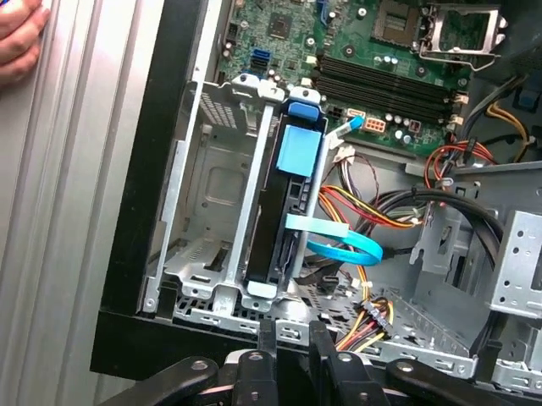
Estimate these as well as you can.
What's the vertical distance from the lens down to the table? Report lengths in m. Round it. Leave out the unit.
0.35

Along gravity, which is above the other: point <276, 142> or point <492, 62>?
point <276, 142>

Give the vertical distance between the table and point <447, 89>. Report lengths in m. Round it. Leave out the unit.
0.02

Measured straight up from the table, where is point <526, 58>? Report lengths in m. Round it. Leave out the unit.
0.06

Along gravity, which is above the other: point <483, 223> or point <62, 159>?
point <483, 223>

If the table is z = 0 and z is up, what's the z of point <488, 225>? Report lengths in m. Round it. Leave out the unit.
0.10

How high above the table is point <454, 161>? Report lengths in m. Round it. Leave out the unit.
0.03

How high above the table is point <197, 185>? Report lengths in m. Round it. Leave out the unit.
0.00

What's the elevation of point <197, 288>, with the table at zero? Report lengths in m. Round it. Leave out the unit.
0.16

